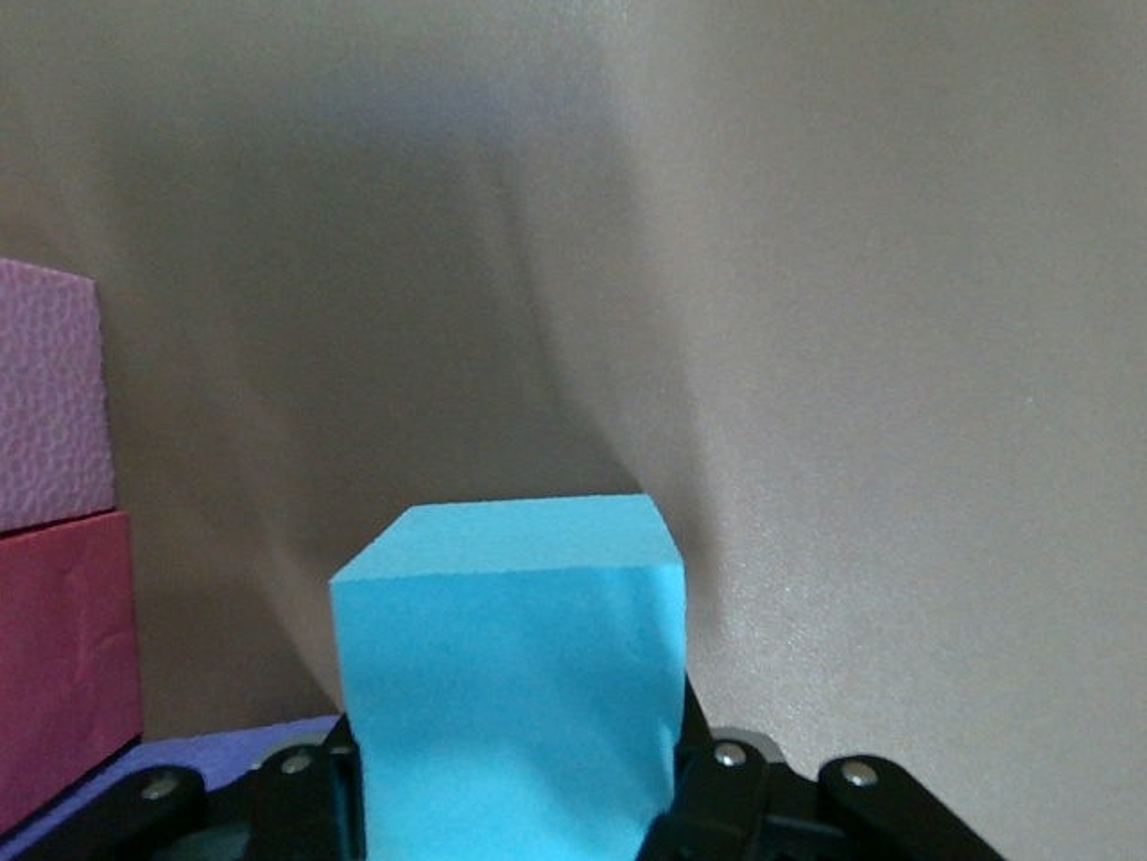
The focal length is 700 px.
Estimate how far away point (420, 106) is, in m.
0.17
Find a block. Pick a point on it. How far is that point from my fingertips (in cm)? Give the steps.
Where the fingertips would meet: at (532, 686), depth ≈ 16.4 cm
Block: at (511, 632), depth ≈ 11.5 cm
Ahead = object depth − fingertip depth = 11.5 − 16.4 = -4.9 cm
Right of the fingertips ≈ 0.0 cm
Down from the fingertips ≈ -2.7 cm
Straight-line distance = √(ahead² + right² + down²) = √((-4.9)² + 0.0² + (-2.7)²) = 5.6 cm
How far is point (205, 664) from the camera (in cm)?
18.1
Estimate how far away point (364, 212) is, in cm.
17.6
